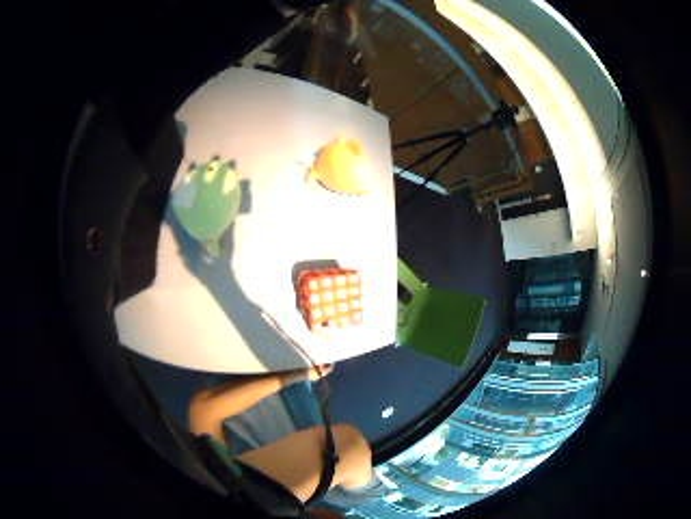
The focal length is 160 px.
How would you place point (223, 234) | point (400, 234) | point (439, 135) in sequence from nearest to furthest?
1. point (223, 234)
2. point (439, 135)
3. point (400, 234)

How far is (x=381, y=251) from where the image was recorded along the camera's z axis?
0.46 metres

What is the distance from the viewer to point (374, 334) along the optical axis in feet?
1.41

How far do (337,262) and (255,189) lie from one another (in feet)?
0.82

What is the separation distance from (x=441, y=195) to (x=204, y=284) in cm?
245.3

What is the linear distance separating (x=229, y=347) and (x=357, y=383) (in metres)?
1.62

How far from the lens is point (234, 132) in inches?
10.81

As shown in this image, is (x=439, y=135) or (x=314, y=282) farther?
(x=439, y=135)

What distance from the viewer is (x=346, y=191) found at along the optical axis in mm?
351

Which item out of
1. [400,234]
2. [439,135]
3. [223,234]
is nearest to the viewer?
[223,234]

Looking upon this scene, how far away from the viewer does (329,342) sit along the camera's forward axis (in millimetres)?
362

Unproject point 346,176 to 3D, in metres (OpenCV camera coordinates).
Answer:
(-0.008, -0.146, 0.308)

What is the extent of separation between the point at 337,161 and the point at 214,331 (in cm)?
42.5

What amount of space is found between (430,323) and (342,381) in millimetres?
1097

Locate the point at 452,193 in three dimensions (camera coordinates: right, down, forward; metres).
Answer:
(1.520, -0.842, 2.117)

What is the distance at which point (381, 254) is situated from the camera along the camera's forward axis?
1.508 feet

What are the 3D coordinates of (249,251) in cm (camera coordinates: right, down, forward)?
(-20.4, 0.4, 29.6)

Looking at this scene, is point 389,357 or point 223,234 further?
point 389,357

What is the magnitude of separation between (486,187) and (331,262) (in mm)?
3244

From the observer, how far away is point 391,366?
1.54 metres

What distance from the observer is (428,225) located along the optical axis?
1.76 metres

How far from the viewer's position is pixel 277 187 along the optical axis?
330 mm

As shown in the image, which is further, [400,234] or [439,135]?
[400,234]
